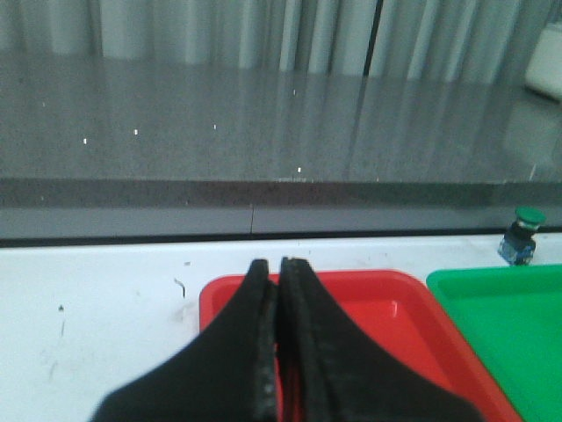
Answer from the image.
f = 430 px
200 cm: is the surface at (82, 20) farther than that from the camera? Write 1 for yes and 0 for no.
0

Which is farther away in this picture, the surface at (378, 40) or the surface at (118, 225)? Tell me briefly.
Farther: the surface at (378, 40)

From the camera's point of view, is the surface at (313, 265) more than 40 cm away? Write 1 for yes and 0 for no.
1

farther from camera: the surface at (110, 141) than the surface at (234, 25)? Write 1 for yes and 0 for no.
0

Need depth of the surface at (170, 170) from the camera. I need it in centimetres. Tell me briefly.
Roughly 56.4 cm from the viewpoint.

